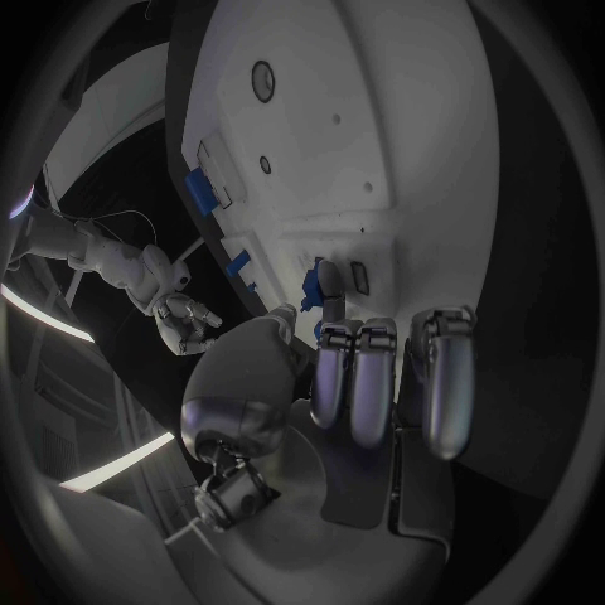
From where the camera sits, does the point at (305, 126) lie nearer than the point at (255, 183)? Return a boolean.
True
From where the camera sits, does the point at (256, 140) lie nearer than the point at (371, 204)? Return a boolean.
False
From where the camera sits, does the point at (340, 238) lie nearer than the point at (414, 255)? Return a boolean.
False
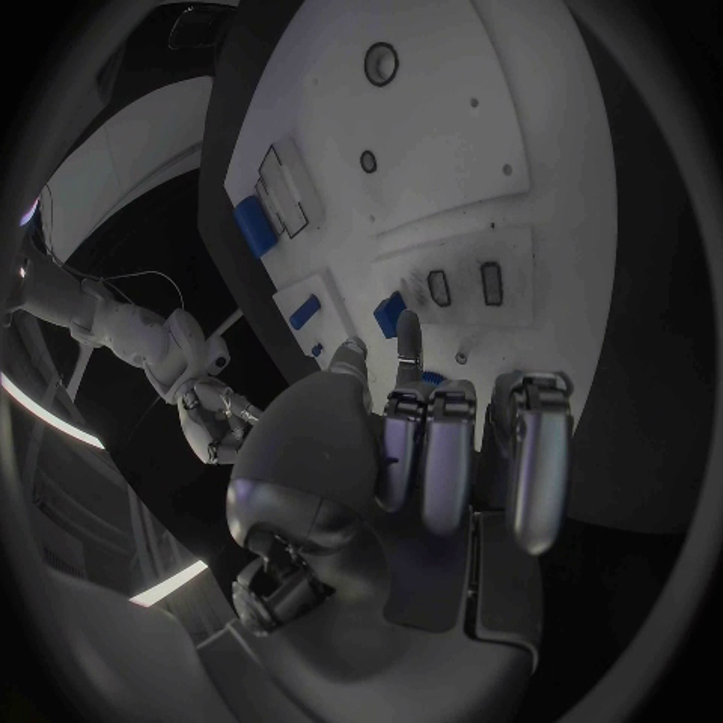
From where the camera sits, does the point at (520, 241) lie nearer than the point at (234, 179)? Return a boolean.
True
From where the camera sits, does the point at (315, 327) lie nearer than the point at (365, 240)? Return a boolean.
False
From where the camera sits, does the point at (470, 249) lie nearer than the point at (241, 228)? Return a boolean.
True
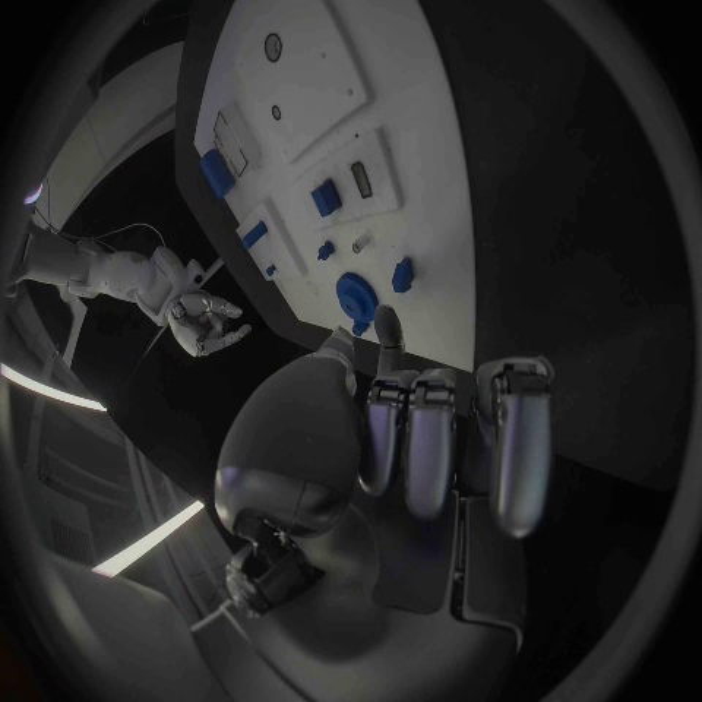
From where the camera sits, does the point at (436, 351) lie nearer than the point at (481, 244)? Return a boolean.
False
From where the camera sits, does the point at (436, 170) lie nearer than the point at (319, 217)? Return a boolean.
True
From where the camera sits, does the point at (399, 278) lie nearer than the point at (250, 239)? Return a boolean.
True
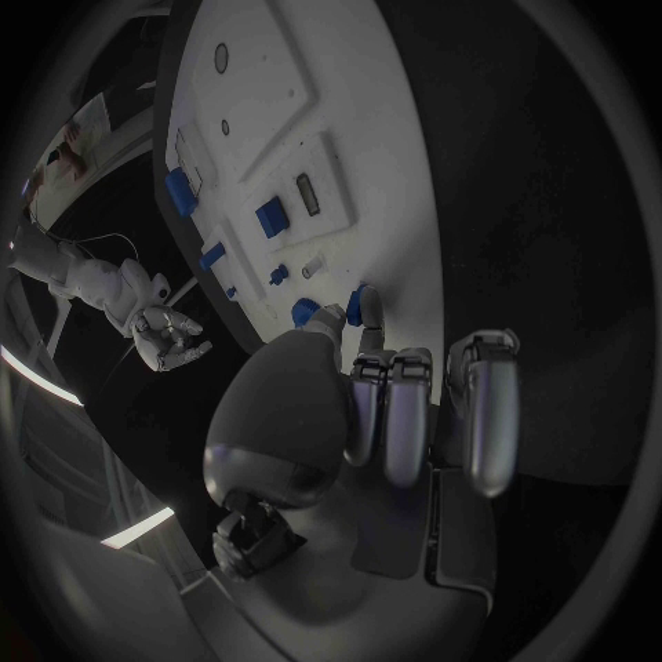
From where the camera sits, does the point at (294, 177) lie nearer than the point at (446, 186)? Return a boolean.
False
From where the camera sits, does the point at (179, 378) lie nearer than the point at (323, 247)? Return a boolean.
False
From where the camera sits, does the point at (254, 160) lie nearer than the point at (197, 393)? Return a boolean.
True
